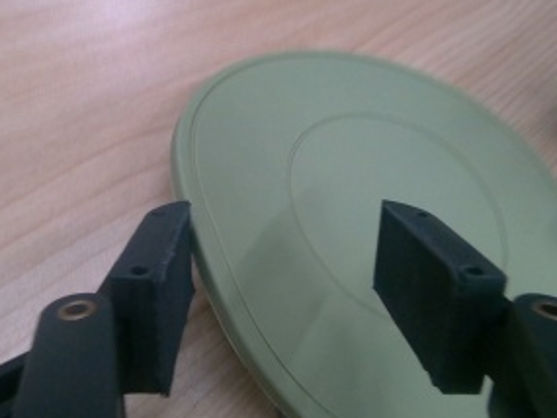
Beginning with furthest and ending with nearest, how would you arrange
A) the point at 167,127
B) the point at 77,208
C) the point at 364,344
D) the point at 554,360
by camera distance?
the point at 167,127, the point at 77,208, the point at 364,344, the point at 554,360

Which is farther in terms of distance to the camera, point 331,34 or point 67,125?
point 331,34

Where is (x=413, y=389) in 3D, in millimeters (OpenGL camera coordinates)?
(31, -42, -101)

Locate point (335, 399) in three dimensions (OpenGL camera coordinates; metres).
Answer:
(0.012, -0.042, -0.095)

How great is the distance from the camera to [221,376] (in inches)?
4.80

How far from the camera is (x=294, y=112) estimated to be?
16.3cm

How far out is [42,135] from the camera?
0.140 m

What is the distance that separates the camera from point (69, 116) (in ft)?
0.481

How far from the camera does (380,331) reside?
110mm

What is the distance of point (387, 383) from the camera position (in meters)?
0.101

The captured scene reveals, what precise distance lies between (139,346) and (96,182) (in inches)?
3.30

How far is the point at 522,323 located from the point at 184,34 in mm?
169

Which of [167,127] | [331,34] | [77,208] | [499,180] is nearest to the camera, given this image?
[77,208]

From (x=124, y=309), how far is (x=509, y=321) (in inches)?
2.43

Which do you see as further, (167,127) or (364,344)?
(167,127)

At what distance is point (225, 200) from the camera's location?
0.120 metres

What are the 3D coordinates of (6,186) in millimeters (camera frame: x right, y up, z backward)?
(-87, 7, -128)

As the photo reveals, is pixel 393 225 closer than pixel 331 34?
Yes

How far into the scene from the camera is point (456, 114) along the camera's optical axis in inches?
7.48

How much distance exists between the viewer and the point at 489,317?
72 millimetres

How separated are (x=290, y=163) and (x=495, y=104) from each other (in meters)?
0.139

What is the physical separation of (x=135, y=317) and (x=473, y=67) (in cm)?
23.0

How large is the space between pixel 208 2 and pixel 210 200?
0.125 metres
